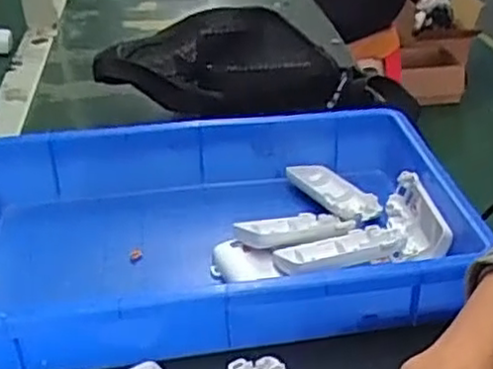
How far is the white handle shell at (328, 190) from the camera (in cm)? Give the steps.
Opposite edges: (288, 166), (376, 217)
Real size ~ 8.8 cm
Apparent size = sqrt((376 - 288)**2 + (217 - 166)**2) = 102 px
Focal length ~ 690 px
Distance = focal length * real size / apparent size = 690 * 8.8 / 102 = 59.5 cm
